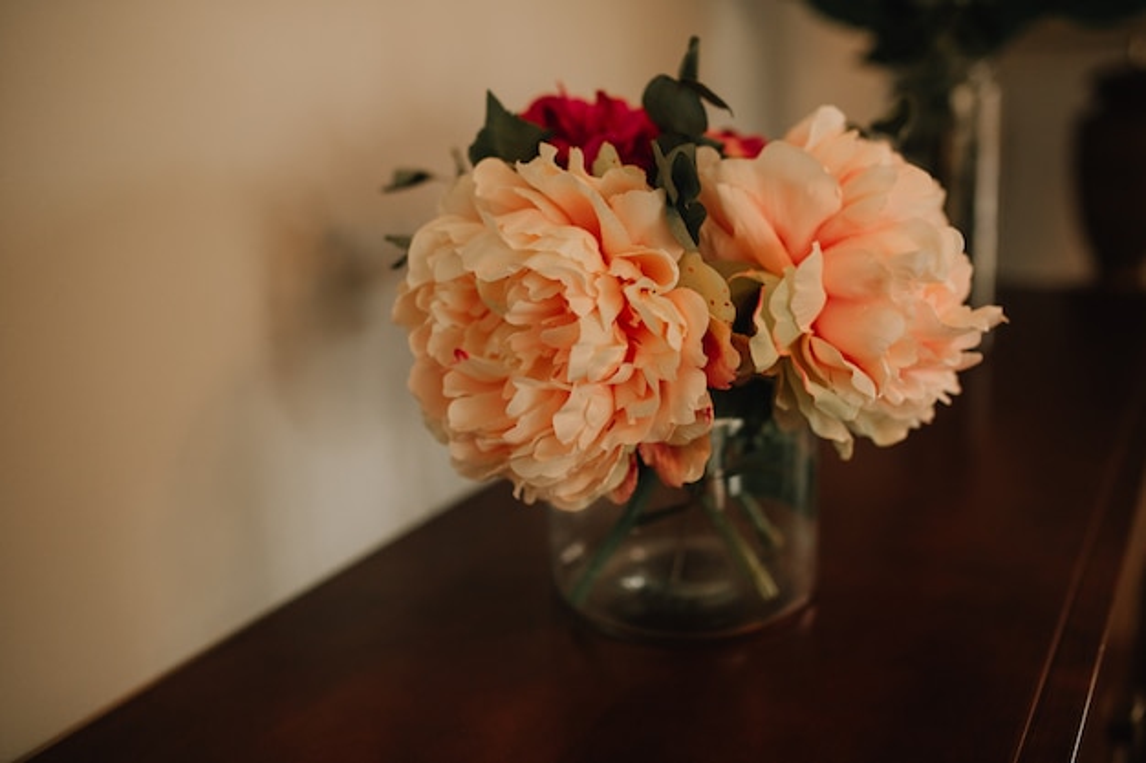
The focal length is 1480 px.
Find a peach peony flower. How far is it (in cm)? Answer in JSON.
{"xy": [559, 332], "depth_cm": 49.7}
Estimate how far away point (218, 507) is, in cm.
61.0
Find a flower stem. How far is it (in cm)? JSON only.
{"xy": [614, 537], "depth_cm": 60.8}
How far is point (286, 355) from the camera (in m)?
0.632
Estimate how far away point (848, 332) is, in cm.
51.0
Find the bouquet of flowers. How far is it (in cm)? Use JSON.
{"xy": [678, 291], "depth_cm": 50.3}
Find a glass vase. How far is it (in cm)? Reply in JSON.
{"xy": [698, 542], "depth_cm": 61.8}
